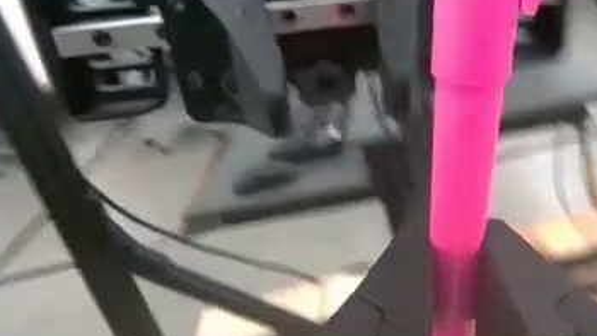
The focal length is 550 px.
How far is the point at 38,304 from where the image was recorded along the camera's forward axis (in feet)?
9.167

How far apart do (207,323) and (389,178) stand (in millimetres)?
359

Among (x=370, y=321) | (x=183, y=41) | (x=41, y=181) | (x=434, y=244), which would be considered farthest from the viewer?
(x=41, y=181)

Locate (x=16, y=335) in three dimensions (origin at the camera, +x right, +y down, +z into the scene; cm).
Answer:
(-118.8, 71.6, 261.1)

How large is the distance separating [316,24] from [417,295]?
0.434ft

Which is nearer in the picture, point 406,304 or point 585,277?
point 406,304

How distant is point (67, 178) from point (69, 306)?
7.679 feet

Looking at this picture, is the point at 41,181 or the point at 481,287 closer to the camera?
the point at 481,287

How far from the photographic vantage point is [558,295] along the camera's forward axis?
7.0cm

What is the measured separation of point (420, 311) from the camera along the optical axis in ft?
0.222

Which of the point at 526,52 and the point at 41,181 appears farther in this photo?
the point at 41,181

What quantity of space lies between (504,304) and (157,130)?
4685mm

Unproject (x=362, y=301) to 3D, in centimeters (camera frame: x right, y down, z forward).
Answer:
(0.8, 1.7, 7.1)

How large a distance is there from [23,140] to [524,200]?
220.5cm

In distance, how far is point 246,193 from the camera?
1.037 metres

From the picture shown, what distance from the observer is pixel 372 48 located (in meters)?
0.197

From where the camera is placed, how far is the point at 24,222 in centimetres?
377.2

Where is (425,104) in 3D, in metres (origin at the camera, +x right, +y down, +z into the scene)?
(0.030, -0.015, 0.127)

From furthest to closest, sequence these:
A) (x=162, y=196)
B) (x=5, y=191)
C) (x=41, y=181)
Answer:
1. (x=5, y=191)
2. (x=162, y=196)
3. (x=41, y=181)

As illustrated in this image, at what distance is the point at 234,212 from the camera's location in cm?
100.7

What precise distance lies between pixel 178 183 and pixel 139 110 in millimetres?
3397

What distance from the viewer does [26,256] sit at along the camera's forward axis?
3.301 metres

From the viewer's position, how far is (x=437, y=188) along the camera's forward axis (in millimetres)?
86
